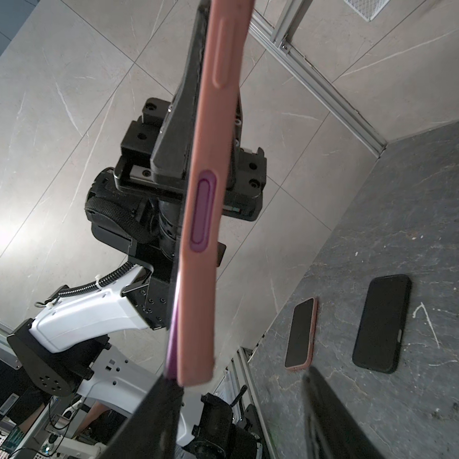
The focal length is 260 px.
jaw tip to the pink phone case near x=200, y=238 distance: 0.054 m
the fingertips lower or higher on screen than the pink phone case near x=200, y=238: lower
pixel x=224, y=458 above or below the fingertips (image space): below
